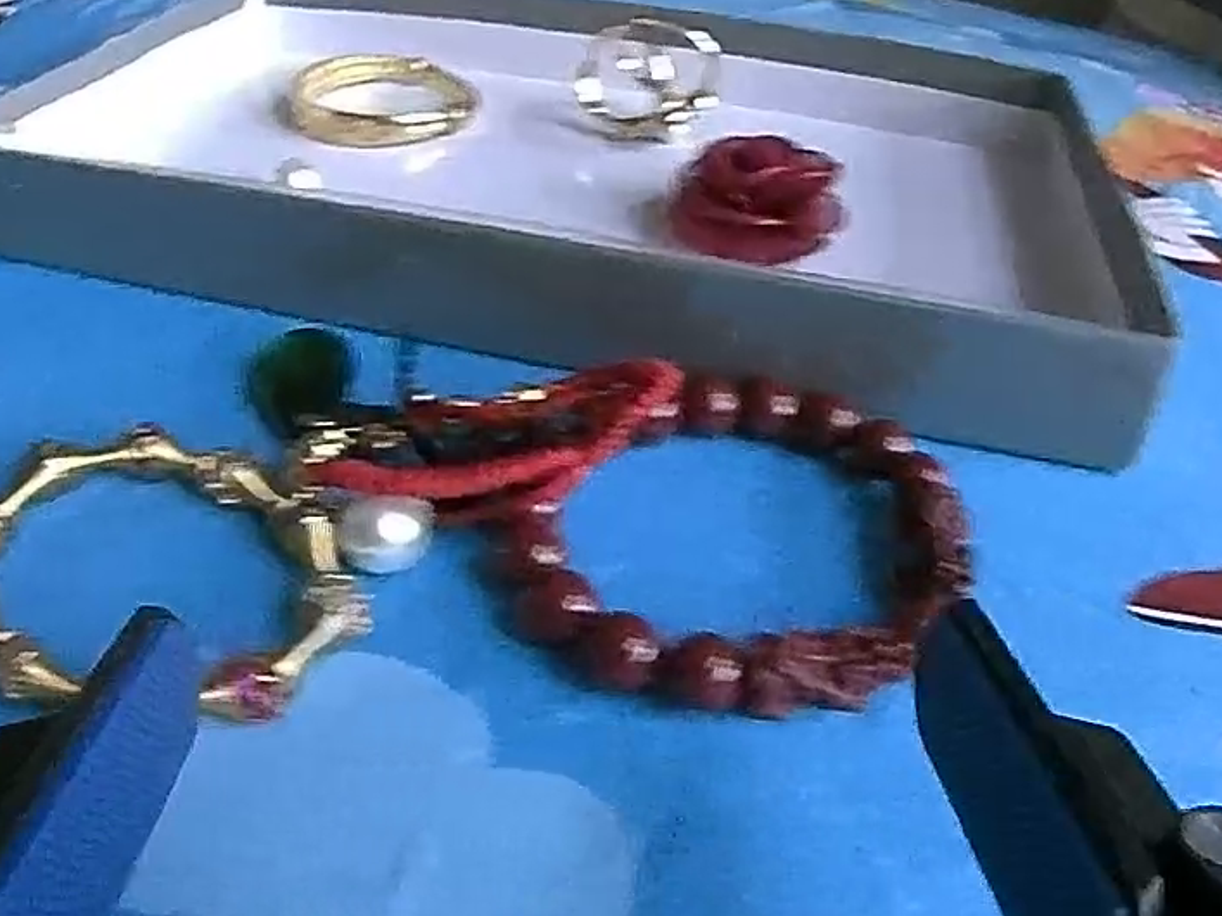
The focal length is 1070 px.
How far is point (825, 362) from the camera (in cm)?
20.2
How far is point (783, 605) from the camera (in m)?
0.17
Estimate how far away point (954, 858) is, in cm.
12.8
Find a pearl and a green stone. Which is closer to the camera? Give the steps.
Pearl: pixel (382, 534), depth: about 16.7 cm
Green stone: pixel (296, 379), depth: about 20.8 cm
Depths: 16.7 < 20.8
Answer: pearl
